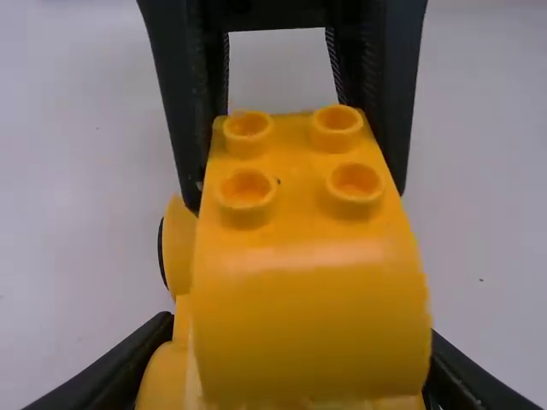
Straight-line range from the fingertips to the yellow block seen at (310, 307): 56 mm.
